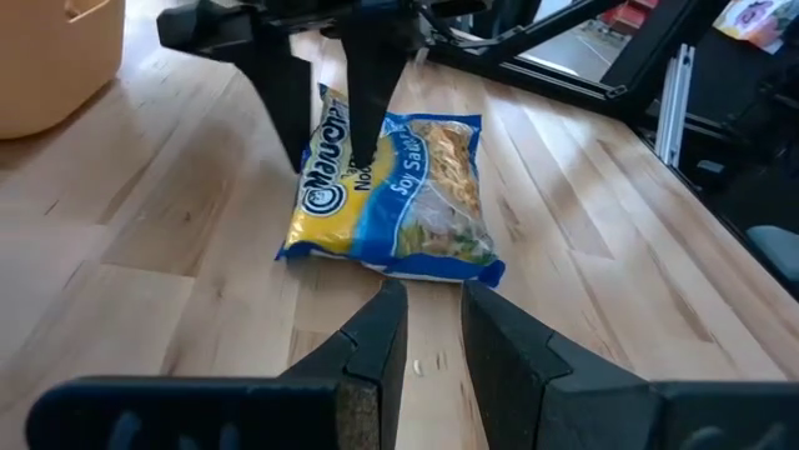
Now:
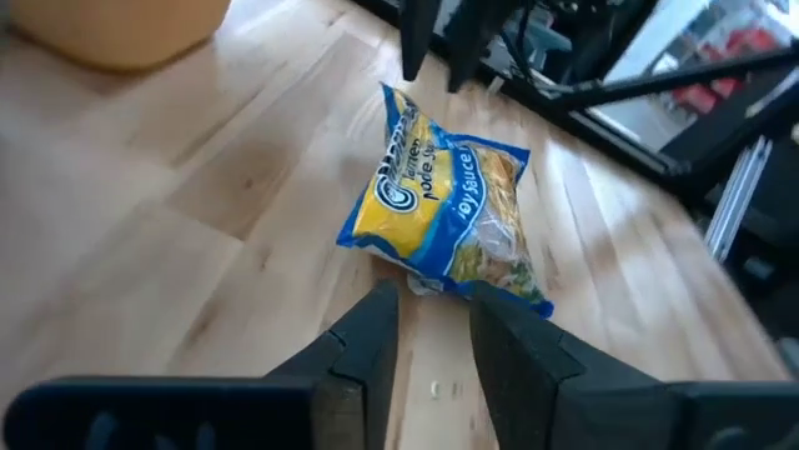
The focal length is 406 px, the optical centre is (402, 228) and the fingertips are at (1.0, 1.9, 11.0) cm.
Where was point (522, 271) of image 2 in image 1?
[468, 237]
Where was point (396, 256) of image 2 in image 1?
[335, 254]
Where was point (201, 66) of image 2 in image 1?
[110, 112]
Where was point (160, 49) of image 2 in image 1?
[59, 105]
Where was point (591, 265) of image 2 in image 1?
[550, 206]
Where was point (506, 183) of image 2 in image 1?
[454, 152]
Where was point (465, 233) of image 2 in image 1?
[402, 213]
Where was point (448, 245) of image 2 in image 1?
[387, 230]
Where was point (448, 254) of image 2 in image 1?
[390, 238]
